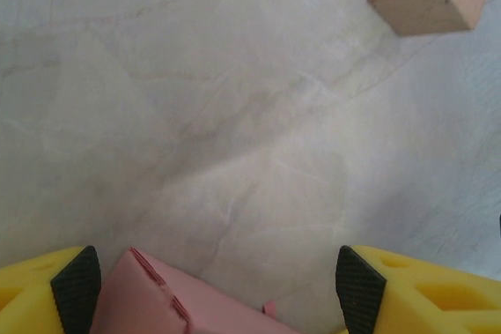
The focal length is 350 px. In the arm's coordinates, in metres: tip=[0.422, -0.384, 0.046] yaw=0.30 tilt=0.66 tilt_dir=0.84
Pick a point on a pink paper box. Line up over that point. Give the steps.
Pink paper box: pixel (151, 303)
Spot straight below the gripper: (179, 236)
Gap right in the picture ~ -0.020 m
Gap up in the picture ~ -0.002 m
Picture right, in the arm's axes = (cos(yaw), sin(yaw)) = (cos(0.30), sin(0.30)) = (0.955, 0.296)
Picture up, in the arm's axes = (-sin(yaw), cos(yaw)) = (-0.296, 0.955)
Move = gap right * picture right + gap up * picture up = -0.020 * (0.955, 0.296) + (-0.002) * (-0.296, 0.955) = (-0.019, -0.008) m
Target = tip + move = (0.422, -0.384) + (-0.019, -0.008) = (0.403, -0.392) m
Length of the move = sqrt((-0.019)**2 + (-0.008)**2) = 0.021 m
Lined up already (within 0.02 m)? 0.021 >= 0.02, so no
